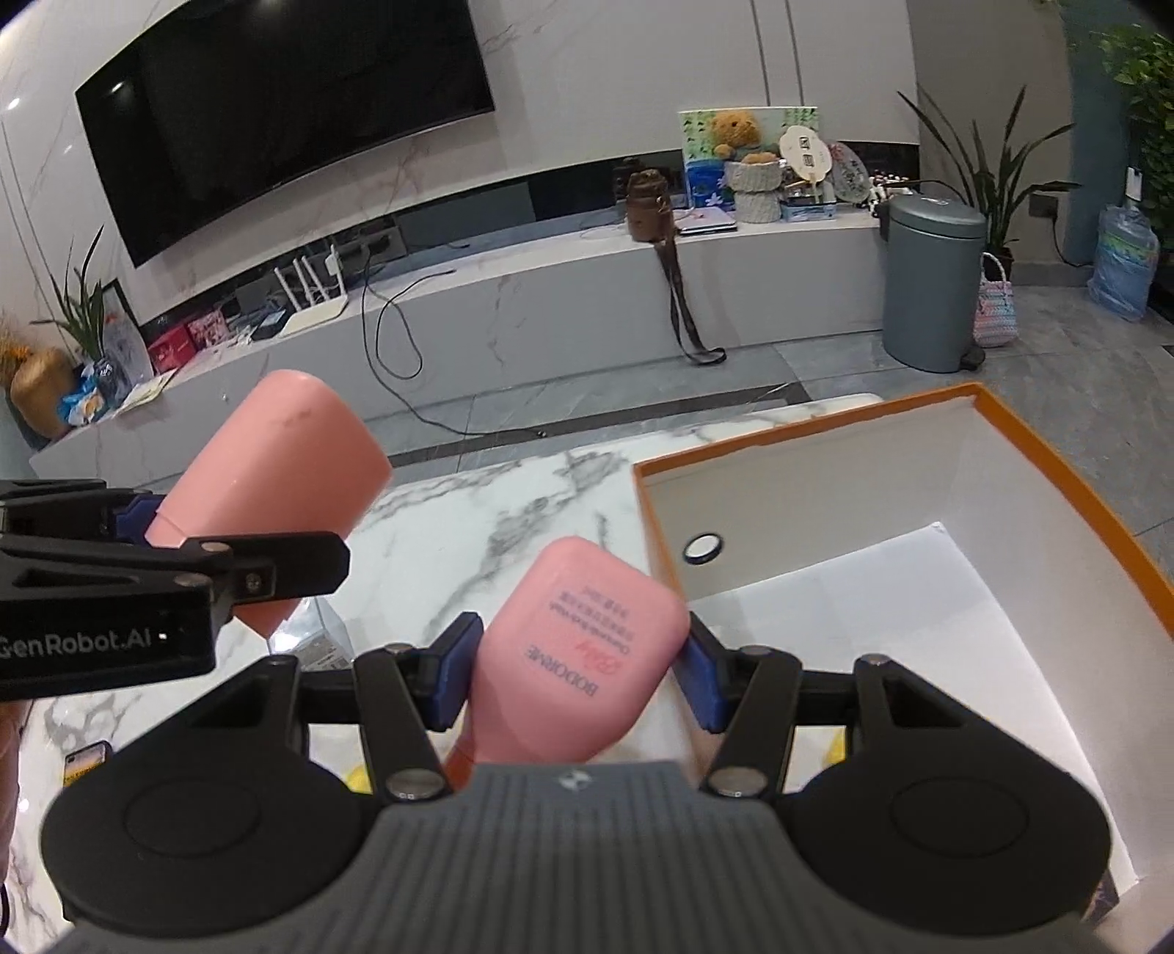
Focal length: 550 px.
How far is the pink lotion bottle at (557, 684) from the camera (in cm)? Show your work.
Physical size ≈ 3.7 cm
Edges: (482, 639), (630, 729)
Apparent size = √((630 - 482)² + (729 - 639)²) = 173 px
Depth = focal length · physical size / apparent size = 550 · 3.7 / 173 = 11.8 cm
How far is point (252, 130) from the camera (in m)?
1.00
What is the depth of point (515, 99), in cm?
111.6
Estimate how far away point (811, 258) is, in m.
1.17
